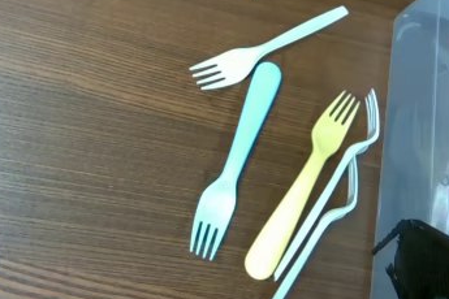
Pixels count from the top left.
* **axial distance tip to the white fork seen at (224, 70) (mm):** 240
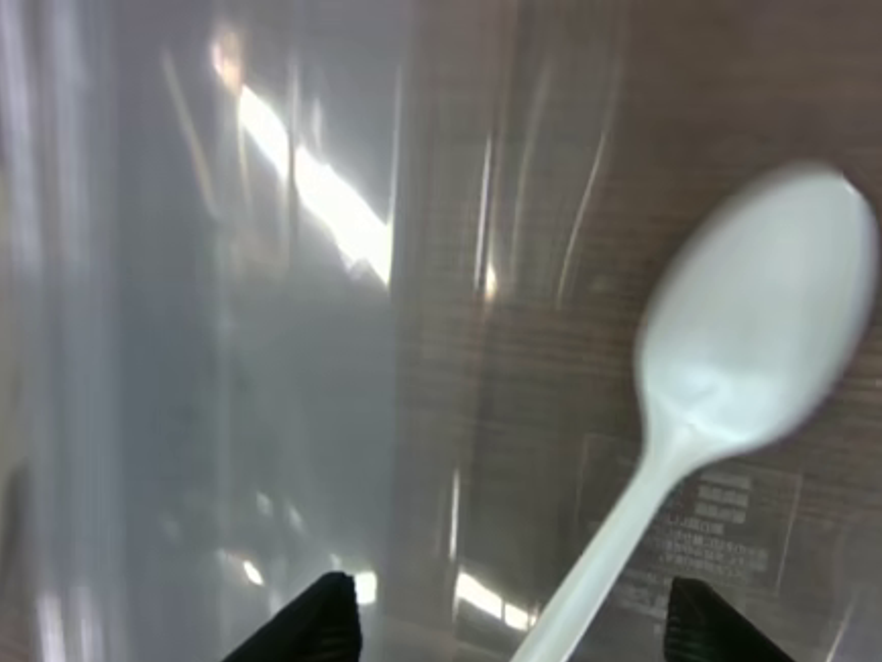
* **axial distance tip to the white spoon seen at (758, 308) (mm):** 51
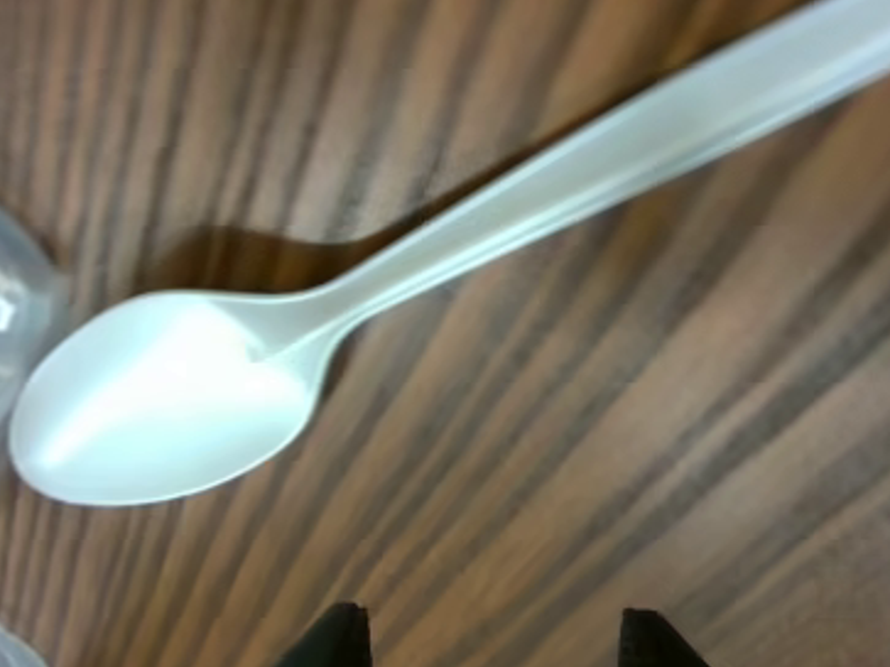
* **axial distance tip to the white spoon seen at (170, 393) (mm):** 39
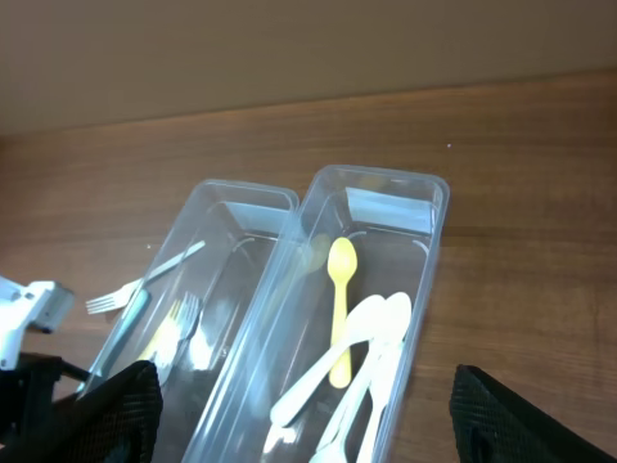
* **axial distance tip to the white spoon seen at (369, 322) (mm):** 265
